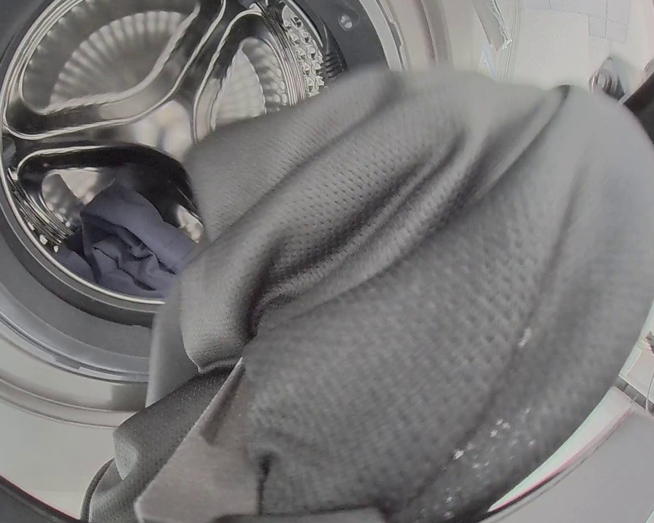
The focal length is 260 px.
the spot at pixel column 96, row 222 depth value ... 21.9 cm
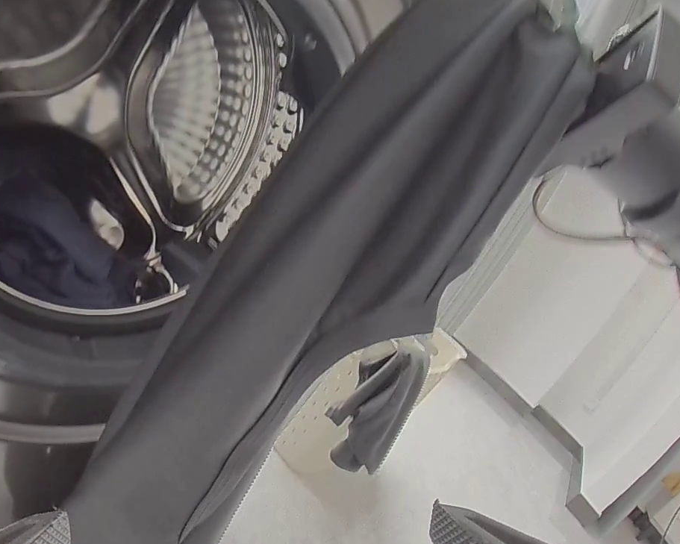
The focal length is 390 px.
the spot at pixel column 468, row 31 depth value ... 14.0 cm
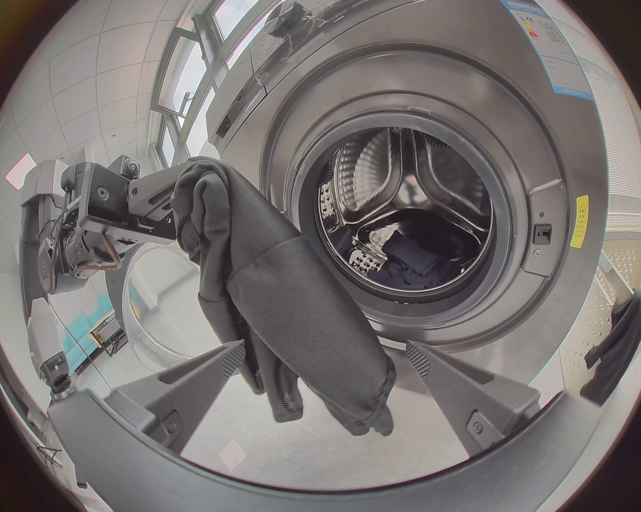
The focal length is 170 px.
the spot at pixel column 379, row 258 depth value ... 56.6 cm
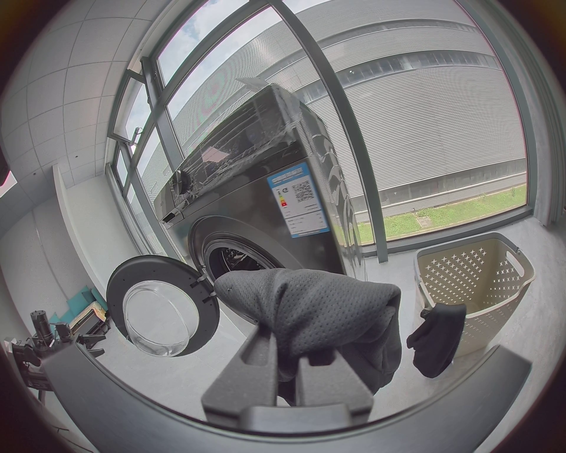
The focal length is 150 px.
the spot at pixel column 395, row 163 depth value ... 69.9 cm
